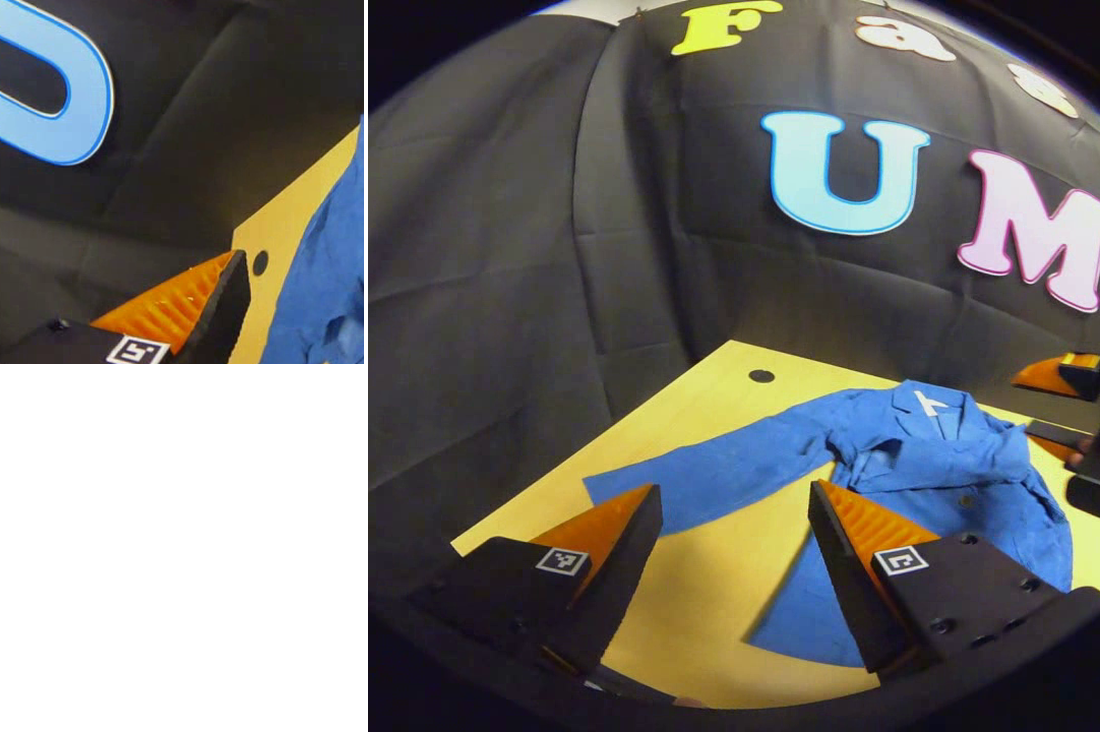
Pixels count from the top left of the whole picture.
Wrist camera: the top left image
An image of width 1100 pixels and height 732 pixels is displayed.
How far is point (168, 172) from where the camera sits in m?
0.60

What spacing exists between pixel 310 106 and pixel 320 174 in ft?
0.43

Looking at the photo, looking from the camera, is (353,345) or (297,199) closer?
(353,345)

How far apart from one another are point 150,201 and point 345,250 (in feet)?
1.32

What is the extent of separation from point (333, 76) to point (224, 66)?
13.9cm

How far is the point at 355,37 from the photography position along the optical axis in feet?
1.10

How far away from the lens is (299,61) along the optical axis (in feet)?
1.25

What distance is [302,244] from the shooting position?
43.8 cm

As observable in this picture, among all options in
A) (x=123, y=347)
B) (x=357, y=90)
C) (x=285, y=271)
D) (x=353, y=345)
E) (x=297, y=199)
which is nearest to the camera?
(x=123, y=347)

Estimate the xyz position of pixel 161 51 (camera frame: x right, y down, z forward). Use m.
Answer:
(-0.033, -0.173, 0.406)

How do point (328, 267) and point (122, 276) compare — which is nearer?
point (328, 267)

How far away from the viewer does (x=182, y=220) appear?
714 millimetres

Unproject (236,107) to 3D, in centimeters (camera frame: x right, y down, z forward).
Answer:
(7.3, -11.2, 46.3)

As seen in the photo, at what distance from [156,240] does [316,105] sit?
0.46m

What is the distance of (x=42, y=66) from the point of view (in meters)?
0.45

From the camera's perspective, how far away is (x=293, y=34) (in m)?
0.35

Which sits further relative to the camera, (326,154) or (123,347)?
(326,154)

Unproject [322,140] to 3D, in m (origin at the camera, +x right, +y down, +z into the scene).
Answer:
(0.207, -0.068, 0.491)

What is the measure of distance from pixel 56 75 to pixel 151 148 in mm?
193

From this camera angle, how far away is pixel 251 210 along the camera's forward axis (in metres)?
0.68

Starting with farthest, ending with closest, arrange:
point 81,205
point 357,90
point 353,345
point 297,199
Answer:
point 81,205, point 297,199, point 357,90, point 353,345

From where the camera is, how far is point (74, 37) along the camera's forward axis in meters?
0.41

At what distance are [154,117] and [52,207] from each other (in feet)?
1.12
